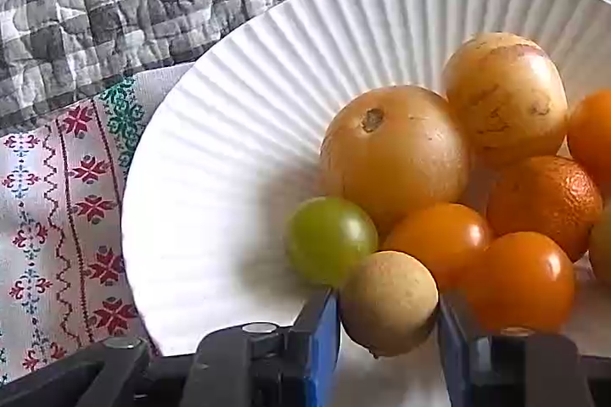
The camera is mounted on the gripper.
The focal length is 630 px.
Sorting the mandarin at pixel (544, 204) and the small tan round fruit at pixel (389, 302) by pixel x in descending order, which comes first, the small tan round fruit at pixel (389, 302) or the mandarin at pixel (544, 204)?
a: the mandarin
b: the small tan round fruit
a
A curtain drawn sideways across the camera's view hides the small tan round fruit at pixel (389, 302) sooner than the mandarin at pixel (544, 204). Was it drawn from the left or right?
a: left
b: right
a
